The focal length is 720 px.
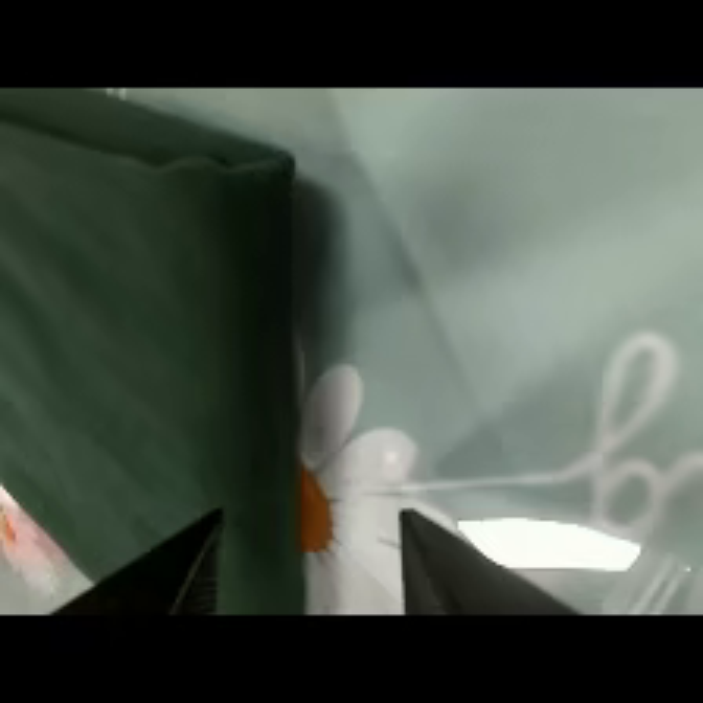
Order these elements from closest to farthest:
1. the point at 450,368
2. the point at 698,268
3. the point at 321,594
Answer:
the point at 698,268, the point at 450,368, the point at 321,594

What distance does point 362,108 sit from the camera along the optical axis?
0.143 meters

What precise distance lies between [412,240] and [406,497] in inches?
2.88

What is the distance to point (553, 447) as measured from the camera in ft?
0.493

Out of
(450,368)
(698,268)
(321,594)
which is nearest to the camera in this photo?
(698,268)

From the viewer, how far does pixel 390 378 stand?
175 mm

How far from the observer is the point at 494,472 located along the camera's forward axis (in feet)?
0.543

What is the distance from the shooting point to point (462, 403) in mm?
162

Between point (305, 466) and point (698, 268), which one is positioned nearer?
point (698, 268)

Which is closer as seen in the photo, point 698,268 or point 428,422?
point 698,268

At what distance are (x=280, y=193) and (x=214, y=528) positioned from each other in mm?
83

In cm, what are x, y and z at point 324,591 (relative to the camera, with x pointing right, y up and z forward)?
(0.7, -6.9, 24.7)

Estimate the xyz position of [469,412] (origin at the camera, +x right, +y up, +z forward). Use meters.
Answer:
(0.037, -0.005, 0.162)

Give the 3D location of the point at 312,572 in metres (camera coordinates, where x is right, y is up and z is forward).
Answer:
(0.002, -0.062, 0.246)

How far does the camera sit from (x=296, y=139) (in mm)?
159

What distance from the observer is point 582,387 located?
13.9cm

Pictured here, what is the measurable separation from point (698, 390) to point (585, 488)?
0.034 m

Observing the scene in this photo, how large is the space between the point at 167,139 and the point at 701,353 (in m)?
0.136

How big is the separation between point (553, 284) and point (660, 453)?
0.123 feet

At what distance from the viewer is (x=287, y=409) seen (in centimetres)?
21.0

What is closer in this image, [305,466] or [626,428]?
[626,428]

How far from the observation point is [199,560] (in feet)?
0.526

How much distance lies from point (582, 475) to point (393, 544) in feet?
0.230
